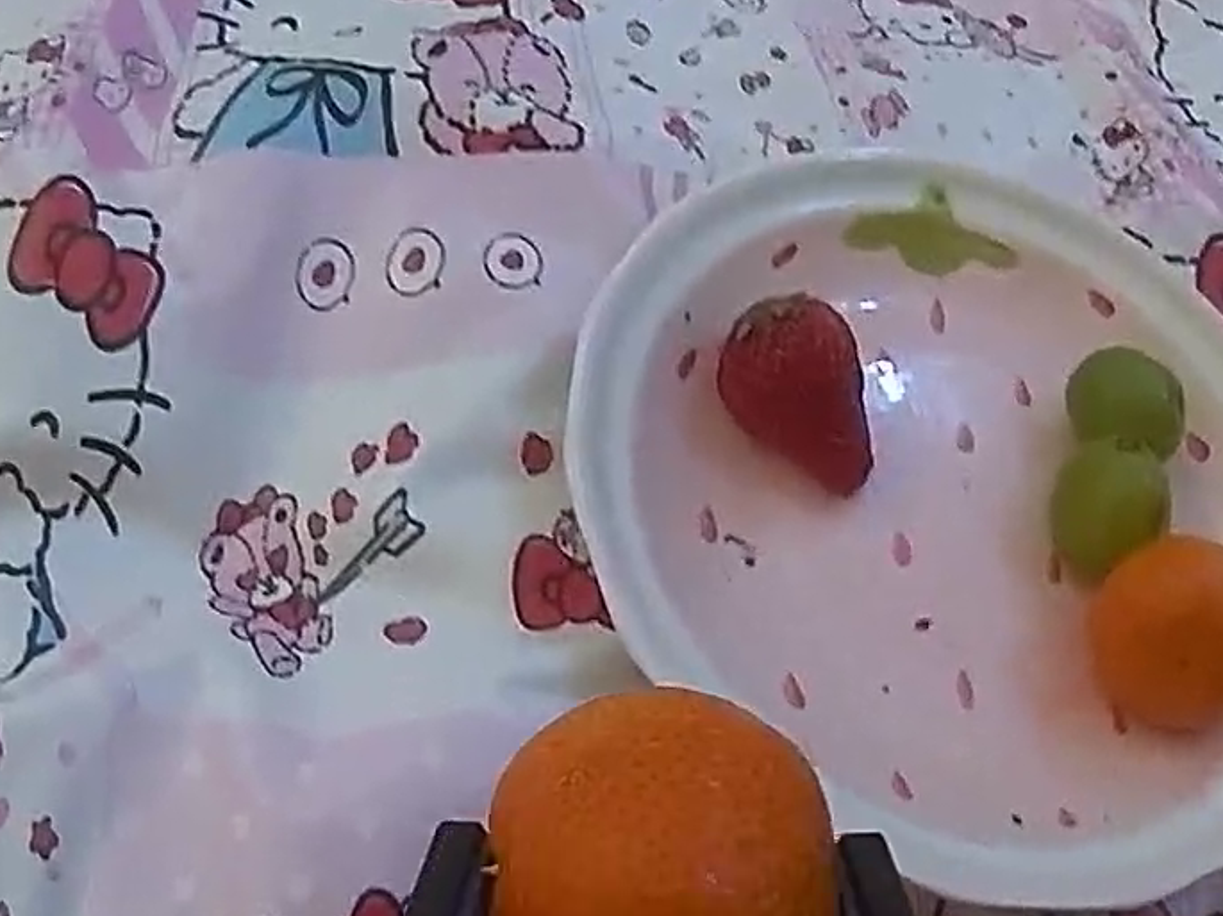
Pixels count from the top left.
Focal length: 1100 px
In image terms, the vertical direction the small orange seen at (1181, 627) must move to reach the strawberry seen at (798, 386) is up.
Toward the pink cartoon-print cloth seen at (24, 540), the strawberry seen at (798, 386) must move in the image in this vertical direction: down.
Horizontal move in the image needed to bring the pink cartoon-print cloth seen at (24, 540) to the small orange seen at (1181, 627): right.
If the robot picked up the small orange seen at (1181, 627), it would carry it to the strawberry seen at (798, 386) by moving it to the left in the frame.
